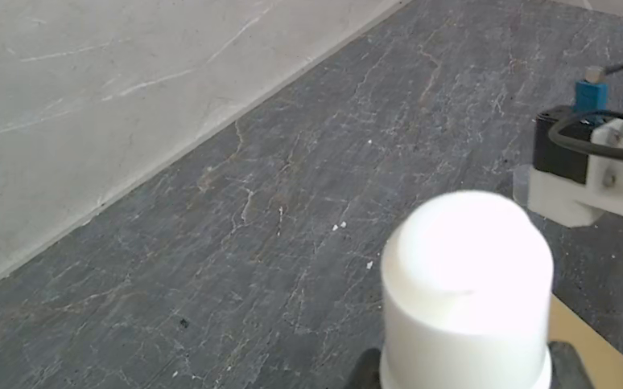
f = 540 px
Q: Tell me the distance from the viewpoint to the point at [466, 272]. Give it in centimeters. Leave out the unit.
A: 6.7
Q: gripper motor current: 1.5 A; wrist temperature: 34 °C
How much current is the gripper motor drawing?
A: The gripper motor is drawing 1.5 A.
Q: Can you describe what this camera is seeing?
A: A smooth white cylinder with a rounded top stands out brightly near the bottom of the view, with dark parts on both sides of it. Behind it is a dark grey, marble-patterned surface with a paler grey surface along the upper left. On the right are a white bracket, a black part and a blue connector with a dark cable.
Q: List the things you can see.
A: White round-topped cylinder, dark grey marbled surface, paler grey surface, white bracket, black part, blue connector, dark cable, tan piece
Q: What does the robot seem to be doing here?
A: It seems to be holding or handling a white, round-topped cylinder, though the purpose isn't clear.
